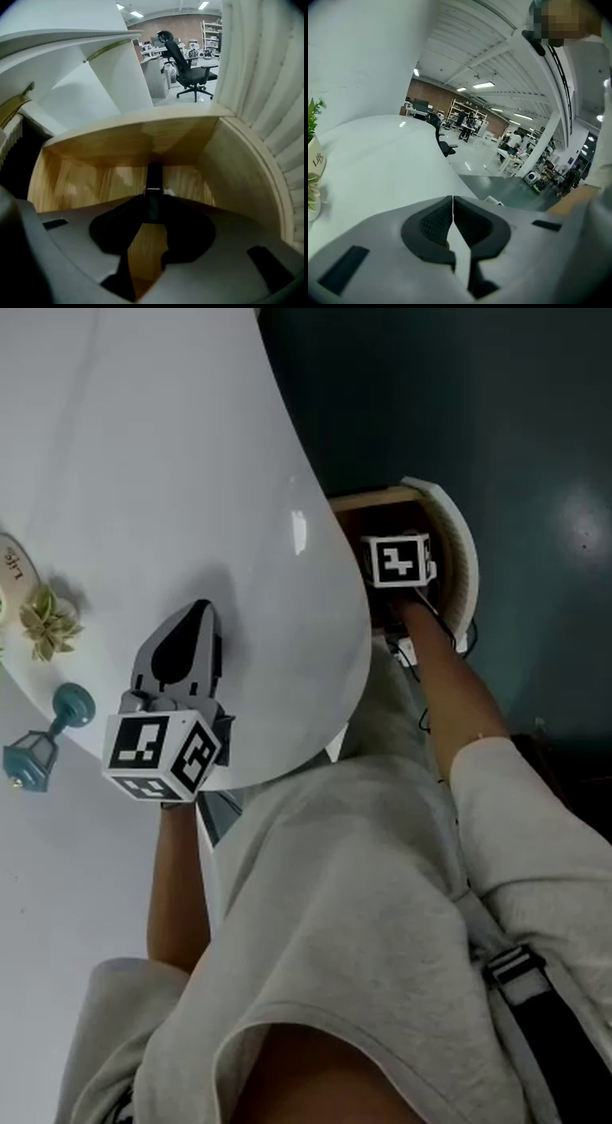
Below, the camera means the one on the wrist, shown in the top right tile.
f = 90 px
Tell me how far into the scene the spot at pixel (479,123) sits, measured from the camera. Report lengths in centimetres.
Approximately 485.8 cm.
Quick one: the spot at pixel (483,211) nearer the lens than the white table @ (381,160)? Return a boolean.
true
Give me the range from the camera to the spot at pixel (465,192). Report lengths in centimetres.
25.3 cm or so.
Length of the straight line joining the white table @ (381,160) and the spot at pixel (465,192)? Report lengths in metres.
Just about 0.266 m.
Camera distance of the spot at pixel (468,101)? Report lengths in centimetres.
471.4 cm.
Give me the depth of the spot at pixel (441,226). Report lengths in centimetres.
The camera is 7.7 cm from the spot at pixel (441,226).
